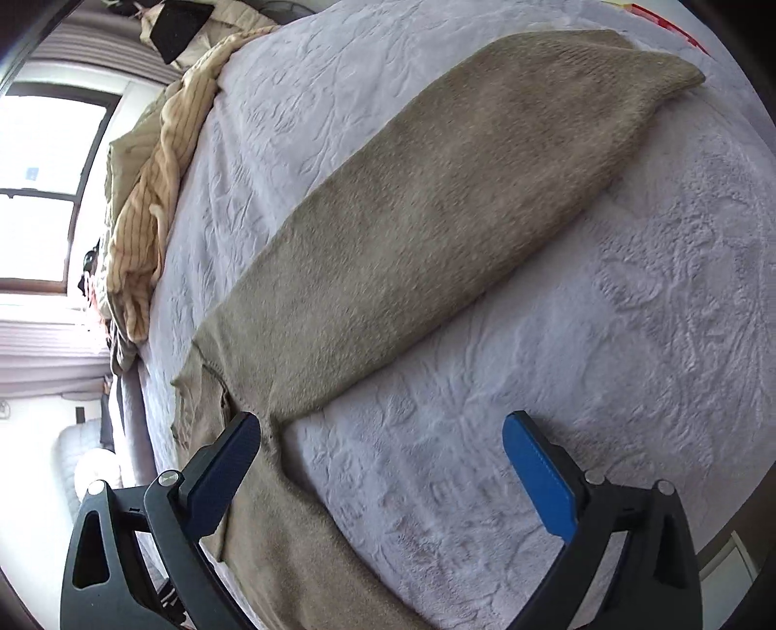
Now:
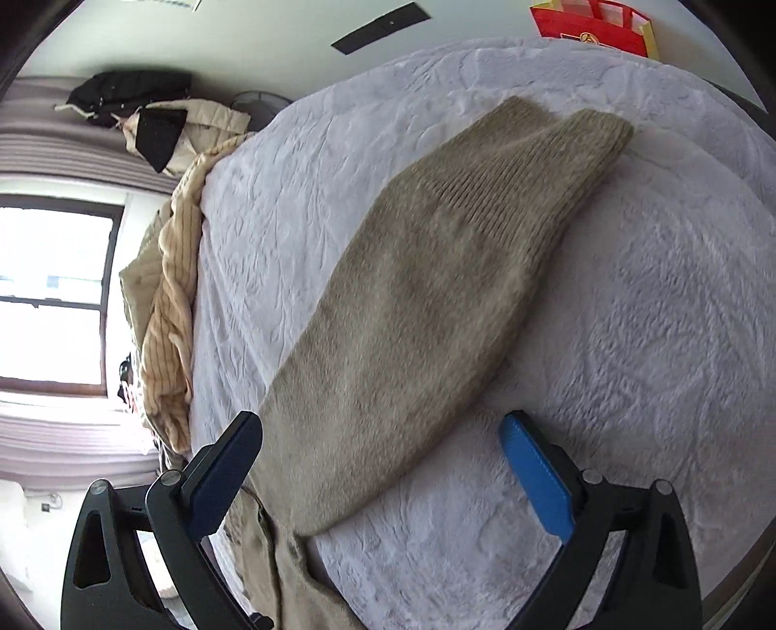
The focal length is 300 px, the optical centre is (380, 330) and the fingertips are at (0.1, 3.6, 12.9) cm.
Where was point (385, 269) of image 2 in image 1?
[493, 91]
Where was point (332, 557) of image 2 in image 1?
[321, 448]
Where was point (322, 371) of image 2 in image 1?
[379, 184]
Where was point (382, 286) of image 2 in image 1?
[488, 101]
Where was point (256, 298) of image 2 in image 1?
[288, 135]
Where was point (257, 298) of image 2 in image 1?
[289, 135]
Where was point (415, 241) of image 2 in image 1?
[529, 77]
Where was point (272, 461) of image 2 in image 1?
[261, 320]
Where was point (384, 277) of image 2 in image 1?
[493, 96]
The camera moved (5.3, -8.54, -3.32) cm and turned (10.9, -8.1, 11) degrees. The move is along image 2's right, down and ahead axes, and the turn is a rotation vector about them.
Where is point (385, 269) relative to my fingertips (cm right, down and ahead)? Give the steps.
In image 1: (493, 91)
Lens distortion: too large to triangulate
Depth ≈ 15.4 cm
Right of the camera = (x - centre x) * depth / focal length = (385 - 380) * 15.4 / 300 = 0.3 cm
Down from the camera = (y - centre y) * depth / focal length = (269 - 330) * 15.4 / 300 = -3.1 cm
From the fingertips = (right, down, depth) - fingertips = (0.3, -3.1, 15.4) - (0.1, 3.6, 12.9) = (0.2, -6.7, 2.5) cm
Between the fingers? no
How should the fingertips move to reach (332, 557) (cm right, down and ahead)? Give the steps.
In image 1: (321, 448)
Lens distortion: too large to triangulate
Depth ≈ 21.7 cm
Right of the camera ≈ -4.5 cm
Down from the camera ≈ 21.2 cm
From the fingertips = (right, down, depth) - fingertips = (-4.5, 21.2, 21.7) - (0.1, 3.6, 12.9) = (-4.6, 17.6, 8.8) cm
Between the fingers? no
